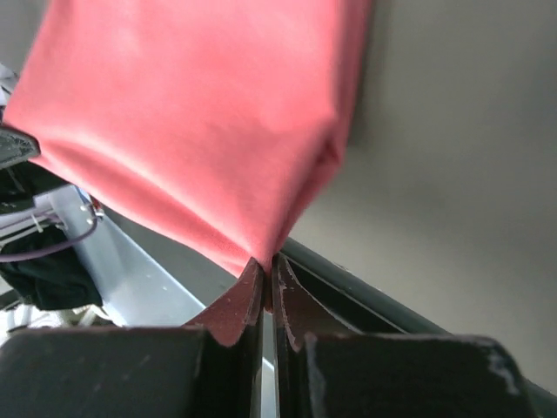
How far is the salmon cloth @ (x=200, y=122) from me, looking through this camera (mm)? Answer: 175
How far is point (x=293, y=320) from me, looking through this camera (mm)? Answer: 77
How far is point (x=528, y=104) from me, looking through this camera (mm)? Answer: 109
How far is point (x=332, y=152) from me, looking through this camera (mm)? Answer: 151
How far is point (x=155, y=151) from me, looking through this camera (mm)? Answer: 188
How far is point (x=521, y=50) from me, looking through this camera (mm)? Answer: 104
